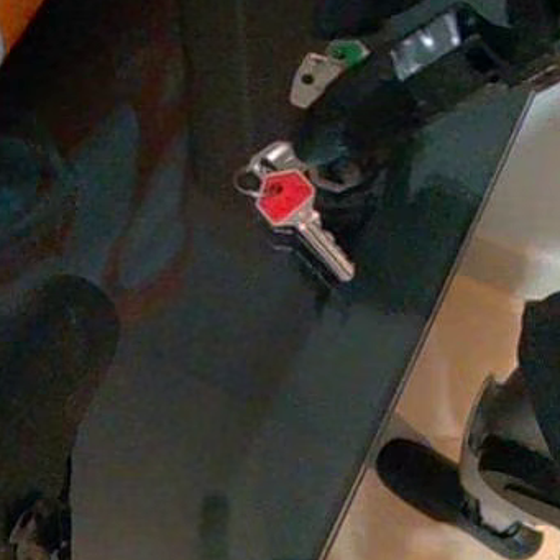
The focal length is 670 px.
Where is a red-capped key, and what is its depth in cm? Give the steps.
Pixel: (284, 201)
Endpoints: (266, 173), (349, 279)
Size in pixels = √((349 − 266)² + (279 − 173)²) = 135 px
Actual size ≈ 5.4 cm
Depth = focal length × actual size / size in pixels = 670 × 5.4 / 135 = 26.8 cm
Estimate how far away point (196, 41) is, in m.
0.311
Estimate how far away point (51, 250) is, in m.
0.269
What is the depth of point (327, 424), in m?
0.241
